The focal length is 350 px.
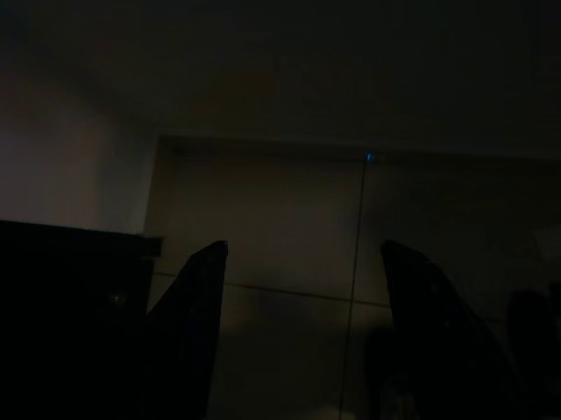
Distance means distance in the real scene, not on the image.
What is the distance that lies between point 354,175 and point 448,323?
63.8 cm

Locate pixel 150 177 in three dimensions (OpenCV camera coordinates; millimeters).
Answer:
(-246, -62, 663)

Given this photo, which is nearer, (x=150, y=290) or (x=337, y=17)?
(x=337, y=17)

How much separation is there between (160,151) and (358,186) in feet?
1.272

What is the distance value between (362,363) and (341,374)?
0.042 metres

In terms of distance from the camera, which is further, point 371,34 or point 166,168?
point 166,168

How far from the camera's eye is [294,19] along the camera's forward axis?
0.311 m

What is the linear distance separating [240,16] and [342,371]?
0.584 m

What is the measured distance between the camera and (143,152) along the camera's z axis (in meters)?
0.654

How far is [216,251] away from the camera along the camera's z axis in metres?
0.096

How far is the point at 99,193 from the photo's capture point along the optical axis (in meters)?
0.560

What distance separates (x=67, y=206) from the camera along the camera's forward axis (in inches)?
19.72

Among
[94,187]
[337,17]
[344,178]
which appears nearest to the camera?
[337,17]

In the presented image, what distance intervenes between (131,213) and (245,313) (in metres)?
0.283

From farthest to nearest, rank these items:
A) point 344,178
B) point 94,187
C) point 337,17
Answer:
point 344,178 → point 94,187 → point 337,17

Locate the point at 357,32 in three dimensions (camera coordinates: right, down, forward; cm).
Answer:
(6.8, -15.9, 31.6)

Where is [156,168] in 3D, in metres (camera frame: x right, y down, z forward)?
(-0.240, -0.080, 0.679)

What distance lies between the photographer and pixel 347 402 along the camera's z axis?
62.7cm

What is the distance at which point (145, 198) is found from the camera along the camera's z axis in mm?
660

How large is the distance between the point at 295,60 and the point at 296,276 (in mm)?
414

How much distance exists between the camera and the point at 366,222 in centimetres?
67.5

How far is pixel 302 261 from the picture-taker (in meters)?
0.678
